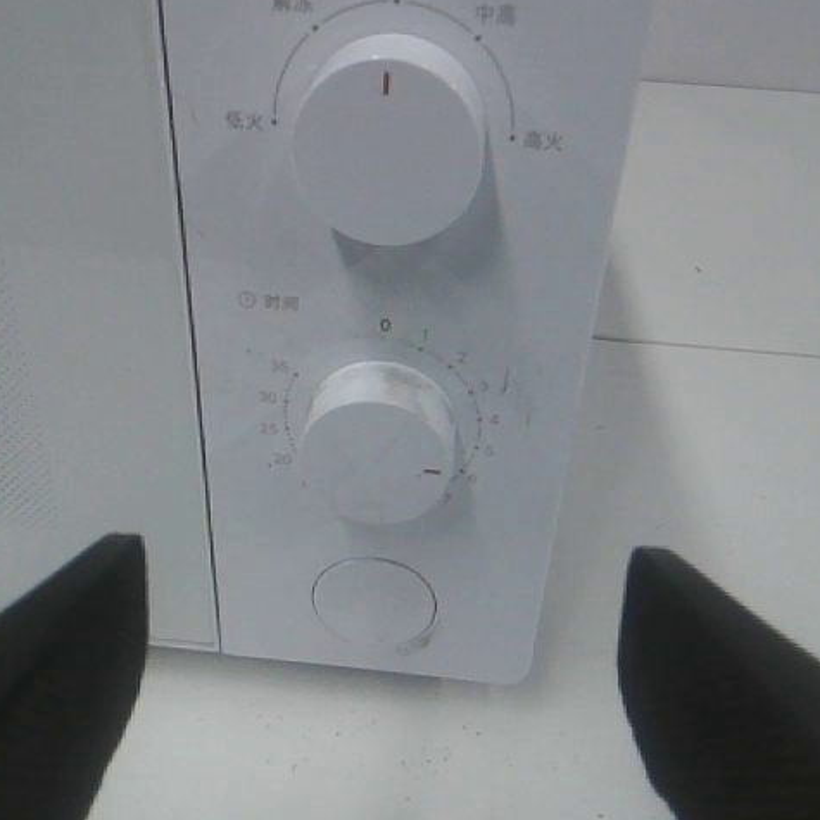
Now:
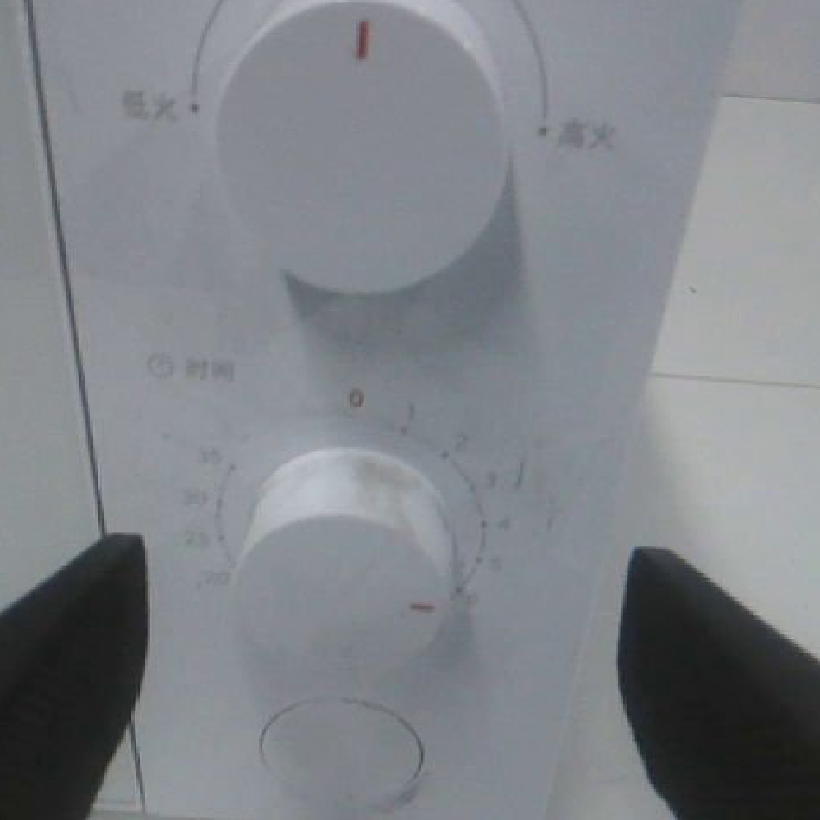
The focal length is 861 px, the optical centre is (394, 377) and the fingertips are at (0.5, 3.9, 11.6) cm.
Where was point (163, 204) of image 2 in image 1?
[251, 186]
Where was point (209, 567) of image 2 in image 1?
[277, 450]
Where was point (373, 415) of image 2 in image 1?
[398, 337]
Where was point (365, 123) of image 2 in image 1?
[388, 135]
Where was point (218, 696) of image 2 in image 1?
[281, 553]
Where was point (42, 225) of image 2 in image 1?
[168, 198]
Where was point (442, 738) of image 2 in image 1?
[451, 591]
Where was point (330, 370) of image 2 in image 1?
[367, 304]
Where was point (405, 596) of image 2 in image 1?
[420, 463]
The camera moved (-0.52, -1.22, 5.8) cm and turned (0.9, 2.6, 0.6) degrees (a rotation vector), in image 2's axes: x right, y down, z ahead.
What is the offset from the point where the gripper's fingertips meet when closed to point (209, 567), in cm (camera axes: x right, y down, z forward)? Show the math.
In image 1: (277, 450)
Lens distortion: small
Corrected for the turn = (277, 450) rotated by (-0.9, -2.6, -0.6) degrees = (238, 466)
Disparity in y = 466 − 567 = -101 px
Pixels from centre = 466 − 377 = 89 px
Depth = (focal length × move down − pixels from centre × move ahead) ÷ disparity = (861 × (-1.22) − 89 × 5.8) ÷ (-101) = (-1050.42 − 516.2) ÷ (-101) = -1566.62 ÷ (-101) = 15.5 cm
Right of the camera = (x − centre x) × depth ÷ focal length = (209 − 394) × 15.5 ÷ 861 = -3.3 cm
Down from the camera = (y − centre y) × depth ÷ focal length = (567 − 377) × 15.5 ÷ 861 = 3.4 cm
From the fingertips = (right, down, depth) − fingertips = (-3.3, 3.4, 15.5) − (0.5, 3.9, 11.6) = (-3.8, -0.5, 3.9) cm
Between the fingers? no
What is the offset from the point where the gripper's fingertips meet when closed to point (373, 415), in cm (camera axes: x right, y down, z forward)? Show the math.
In image 1: (398, 337)
Lens distortion: small
Corrected for the turn = (398, 337) rotated by (-0.9, -2.6, -0.6) degrees = (359, 351)
Disparity in y = 351 − 415 = -64 px
Pixels from centre = 351 − 377 = -26 px
Depth = (focal length × move down − pixels from centre × move ahead) ÷ disparity = (861 × (-1.22) − (-26) × 5.8) ÷ (-64) = (-1050.42 − (-150.8)) ÷ (-64) = -899.62 ÷ (-64) = 14.1 cm
Right of the camera = (x − centre x) × depth ÷ focal length = (373 − 394) × 14.1 ÷ 861 = -0.3 cm
Down from the camera = (y − centre y) × depth ÷ focal length = (415 − 377) × 14.1 ÷ 861 = 0.6 cm
From the fingertips = (right, down, depth) − fingertips = (-0.3, 0.6, 14.1) − (0.5, 3.9, 11.6) = (-0.8, -3.3, 2.5) cm
Between the fingers? no
